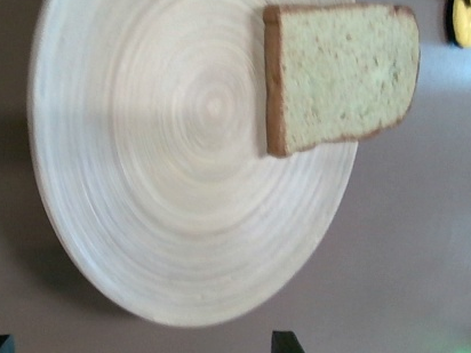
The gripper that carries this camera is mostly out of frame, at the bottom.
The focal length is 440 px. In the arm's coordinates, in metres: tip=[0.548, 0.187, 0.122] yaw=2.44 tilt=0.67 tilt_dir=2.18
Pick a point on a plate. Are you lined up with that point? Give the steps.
Plate: pixel (173, 210)
Where the gripper would land if lowered vertically: (25, 240)
Gap right in the picture ≈ 0.101 m
Gap up in the picture ≈ 0.000 m
Picture right, in the arm's axes = (cos(yaw), sin(yaw)) = (cos(2.44), sin(2.44)) = (-0.764, 0.645)
Picture up, in the arm's axes = (-sin(yaw), cos(yaw)) = (-0.645, -0.764)
Move = gap right * picture right + gap up * picture up = 0.101 * (-0.764, 0.645) + 0.000 * (-0.645, -0.764) = (-0.077, 0.065) m
Target = tip + move = (0.548, 0.187) + (-0.077, 0.065) = (0.471, 0.252) m
Length of the move = sqrt((-0.077)^2 + 0.065^2) = 0.101 m
Lined up (within 0.02 m)? 0.101 >= 0.02, so no
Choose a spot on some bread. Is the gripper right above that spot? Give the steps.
Bread: pixel (343, 61)
Where the gripper would land if lowered vertically: (25, 240)
Gap right in the picture ≈ 0.246 m
Gap up in the picture ≈ 0.099 m
Picture right, in the arm's axes = (cos(yaw), sin(yaw)) = (cos(2.44), sin(2.44)) = (-0.764, 0.645)
Picture up, in the arm's axes = (-sin(yaw), cos(yaw)) = (-0.645, -0.764)
Move = gap right * picture right + gap up * picture up = 0.246 * (-0.764, 0.645) + 0.099 * (-0.645, -0.764) = (-0.252, 0.083) m
Target = tip + move = (0.548, 0.187) + (-0.252, 0.083) = (0.296, 0.270) m
Length of the move = sqrt((-0.252)^2 + 0.083^2) = 0.265 m
Lined up (within 0.02 m)? 0.265 >= 0.02, so no
